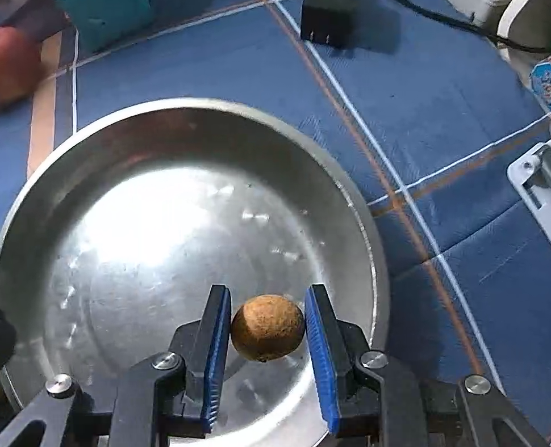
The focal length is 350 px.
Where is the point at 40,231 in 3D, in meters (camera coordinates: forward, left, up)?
(0.193, 0.155, -0.007)

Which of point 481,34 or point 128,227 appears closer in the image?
point 128,227

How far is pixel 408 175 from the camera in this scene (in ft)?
0.713

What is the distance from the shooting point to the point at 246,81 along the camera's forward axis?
248 mm

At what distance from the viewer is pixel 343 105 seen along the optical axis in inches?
9.37

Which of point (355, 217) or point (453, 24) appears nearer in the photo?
point (355, 217)

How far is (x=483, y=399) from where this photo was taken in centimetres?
5.9

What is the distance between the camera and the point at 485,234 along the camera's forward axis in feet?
0.662

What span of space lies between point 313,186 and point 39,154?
0.700ft

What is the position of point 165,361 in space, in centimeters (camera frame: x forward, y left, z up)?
(7.8, 2.7, -3.4)

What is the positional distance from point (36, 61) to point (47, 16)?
3.16 inches

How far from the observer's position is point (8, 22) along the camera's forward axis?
24.8 cm

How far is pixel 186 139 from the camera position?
21.3 centimetres

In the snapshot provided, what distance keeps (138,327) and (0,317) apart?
0.083 m

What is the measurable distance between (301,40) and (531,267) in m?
0.252

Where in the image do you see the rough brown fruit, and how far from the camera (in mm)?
(267, 326), 105 mm

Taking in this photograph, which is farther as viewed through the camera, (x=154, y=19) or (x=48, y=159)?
(x=154, y=19)

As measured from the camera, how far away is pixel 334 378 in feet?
0.243
